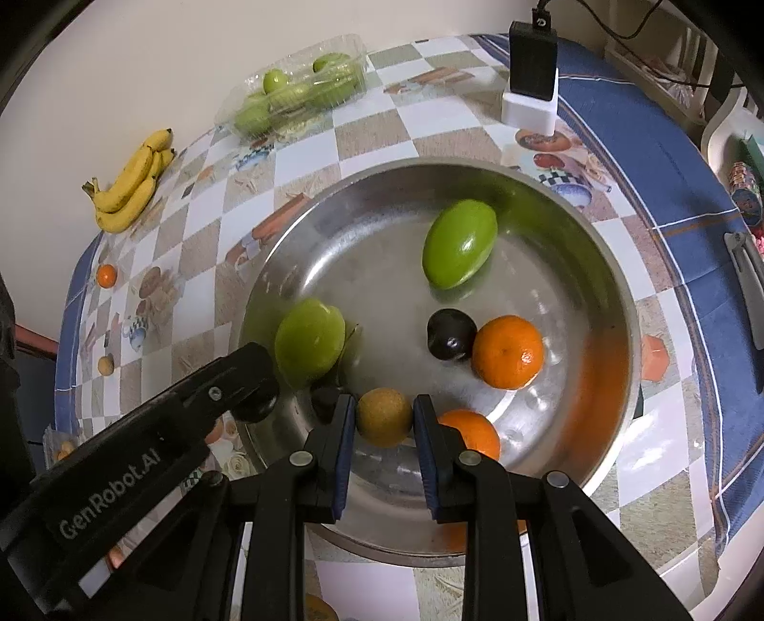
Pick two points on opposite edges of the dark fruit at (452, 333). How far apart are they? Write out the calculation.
Actual span: about 2.6 cm
Endpoints: (452, 308), (452, 359)
Span in pixels = 359 - 308 = 51 px
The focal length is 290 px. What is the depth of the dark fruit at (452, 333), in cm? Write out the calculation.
Depth = focal length * actual span / span in pixels = 290 * 2.6 / 51 = 14.8 cm
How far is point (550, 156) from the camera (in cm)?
17.6
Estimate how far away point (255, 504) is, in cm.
6.2
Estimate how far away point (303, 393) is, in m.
0.179
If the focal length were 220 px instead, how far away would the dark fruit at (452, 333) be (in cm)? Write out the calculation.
Depth = focal length * actual span / span in pixels = 220 * 2.6 / 51 = 11.2 cm
